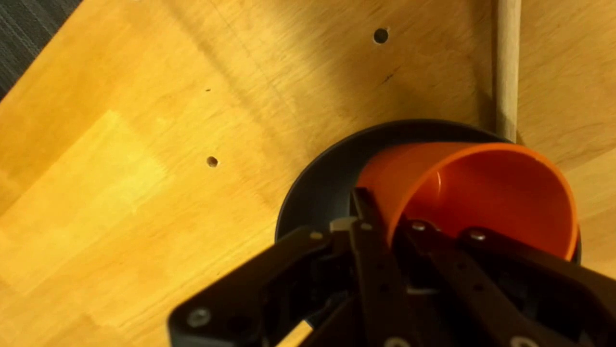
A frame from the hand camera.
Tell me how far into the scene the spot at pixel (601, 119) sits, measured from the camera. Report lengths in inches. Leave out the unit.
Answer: 8.7
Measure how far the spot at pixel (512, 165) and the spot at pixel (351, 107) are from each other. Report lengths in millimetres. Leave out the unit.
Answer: 117
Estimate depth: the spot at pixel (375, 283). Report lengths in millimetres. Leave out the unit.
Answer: 90
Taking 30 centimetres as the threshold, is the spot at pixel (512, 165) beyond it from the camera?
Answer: no
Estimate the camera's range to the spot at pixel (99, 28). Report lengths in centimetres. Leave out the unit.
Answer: 26.6
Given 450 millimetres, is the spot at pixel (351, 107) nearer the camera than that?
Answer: yes
